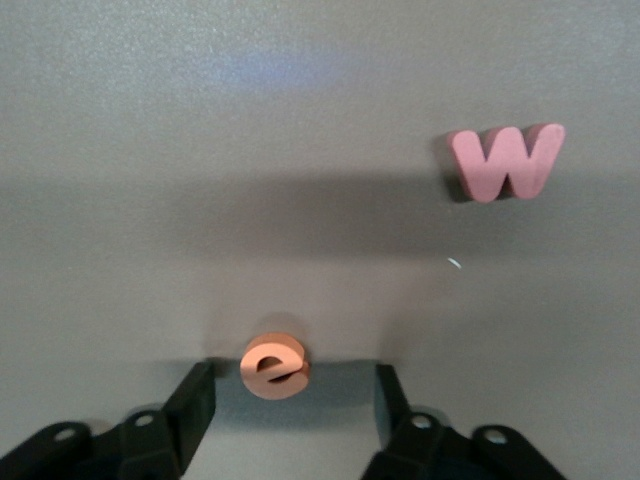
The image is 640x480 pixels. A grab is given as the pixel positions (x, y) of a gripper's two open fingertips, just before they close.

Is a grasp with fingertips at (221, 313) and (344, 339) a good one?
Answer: No

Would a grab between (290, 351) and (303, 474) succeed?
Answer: No

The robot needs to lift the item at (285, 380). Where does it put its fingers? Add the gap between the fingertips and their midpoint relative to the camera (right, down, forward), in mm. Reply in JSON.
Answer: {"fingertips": [[215, 351], [335, 374]], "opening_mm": 48, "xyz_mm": [-18, 48, 153]}

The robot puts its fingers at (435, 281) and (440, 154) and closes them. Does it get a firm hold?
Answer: No

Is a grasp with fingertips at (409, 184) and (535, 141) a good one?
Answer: No

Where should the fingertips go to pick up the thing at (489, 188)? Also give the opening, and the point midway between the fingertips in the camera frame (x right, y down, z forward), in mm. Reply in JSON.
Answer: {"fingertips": [[493, 229], [504, 91]], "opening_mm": 46, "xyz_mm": [60, -27, 131]}

